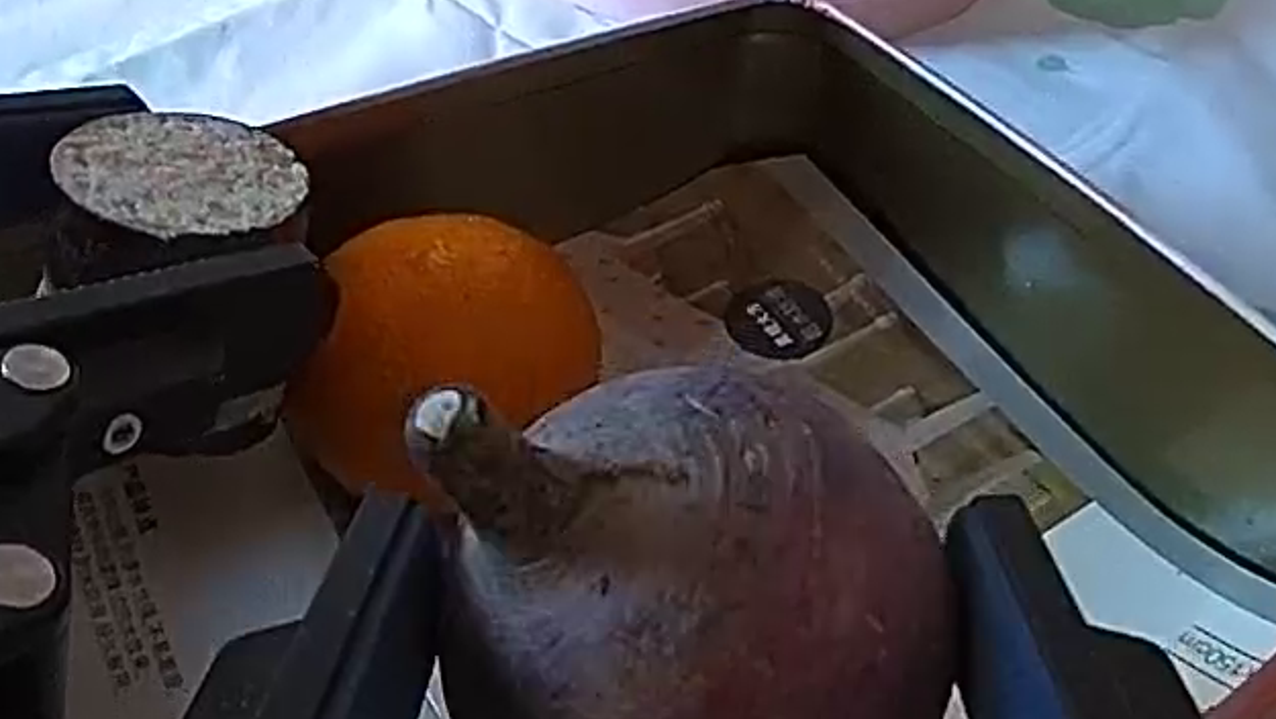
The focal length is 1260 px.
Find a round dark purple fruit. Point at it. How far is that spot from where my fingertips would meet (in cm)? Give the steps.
Where the fingertips would meet: at (695, 545), depth ≈ 12.9 cm
Round dark purple fruit: at (697, 603), depth ≈ 9.3 cm
Forward = object depth - fingertip depth = 9.3 - 12.9 = -3.6 cm
Right of the fingertips ≈ 0.0 cm
Down from the fingertips ≈ -0.5 cm
Straight-line distance = √(forward² + right² + down²) = √((-3.6)² + 0.0² + (-0.5)²) = 3.6 cm
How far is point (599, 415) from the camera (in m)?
0.11
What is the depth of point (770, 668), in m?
0.09
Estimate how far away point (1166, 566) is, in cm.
17.8
